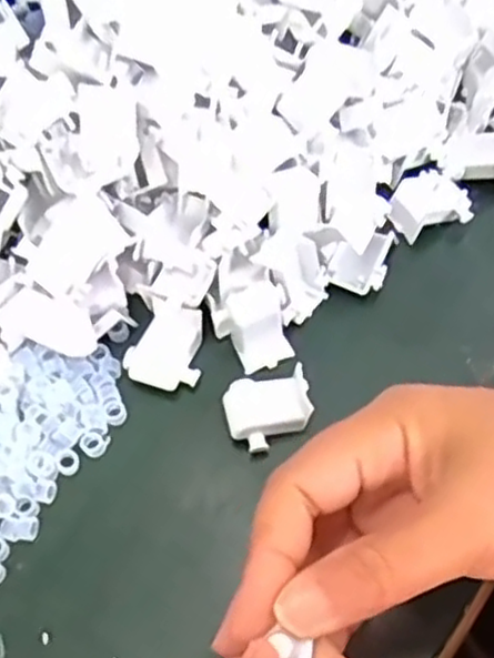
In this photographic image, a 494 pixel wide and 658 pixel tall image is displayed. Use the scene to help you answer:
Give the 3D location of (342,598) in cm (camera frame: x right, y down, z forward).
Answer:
(2.6, 7.5, 20.8)

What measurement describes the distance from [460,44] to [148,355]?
0.203 m

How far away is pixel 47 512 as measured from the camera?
294 millimetres

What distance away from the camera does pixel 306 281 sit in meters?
0.337

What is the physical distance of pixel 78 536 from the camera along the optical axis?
0.291 meters

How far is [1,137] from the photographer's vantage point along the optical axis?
1.078 feet

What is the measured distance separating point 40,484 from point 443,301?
6.99 inches

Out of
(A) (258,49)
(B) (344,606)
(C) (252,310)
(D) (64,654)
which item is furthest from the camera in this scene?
(A) (258,49)

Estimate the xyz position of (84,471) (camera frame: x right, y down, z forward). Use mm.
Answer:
(-62, 56, 305)

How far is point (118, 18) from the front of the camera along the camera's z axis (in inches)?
13.04

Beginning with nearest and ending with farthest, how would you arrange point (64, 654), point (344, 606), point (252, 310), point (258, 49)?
1. point (344, 606)
2. point (64, 654)
3. point (252, 310)
4. point (258, 49)

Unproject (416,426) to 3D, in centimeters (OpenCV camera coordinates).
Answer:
(5.0, 2.9, 22.7)

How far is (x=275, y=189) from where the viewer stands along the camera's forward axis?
338 millimetres

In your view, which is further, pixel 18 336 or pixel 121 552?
pixel 18 336

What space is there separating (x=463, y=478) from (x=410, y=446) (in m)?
0.020

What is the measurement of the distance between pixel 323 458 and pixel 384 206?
0.138 meters

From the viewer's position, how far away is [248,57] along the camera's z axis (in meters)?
0.350

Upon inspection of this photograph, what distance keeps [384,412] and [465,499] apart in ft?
0.120

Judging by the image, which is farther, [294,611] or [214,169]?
[214,169]

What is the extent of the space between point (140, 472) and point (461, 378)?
0.439 feet

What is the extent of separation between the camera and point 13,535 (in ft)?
0.947

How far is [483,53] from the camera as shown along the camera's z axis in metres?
0.387

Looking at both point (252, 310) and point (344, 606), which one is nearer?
point (344, 606)
